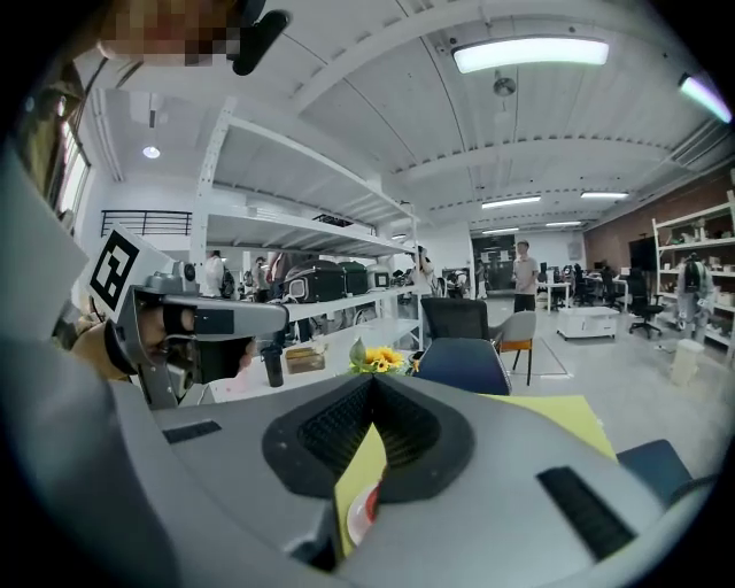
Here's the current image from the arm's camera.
what depth is point (395,291) at -> 1.54 m
Point (314,154) — depth? -> 0.82 m
Not the pixel distance, the real one: how far is point (403,154) from point (366,247)? -> 1.86 m
which of point (427,231) and point (521,281) does the camera see from farther away -> point (427,231)
depth of point (403,154) -> 2.21 m
Tell me the distance from the viewpoint to point (366,247). -> 1.58 m
Report the depth value at point (376,133). -> 1.78 m
Determine the distance from point (376,133) to point (395,291). -> 2.03 m
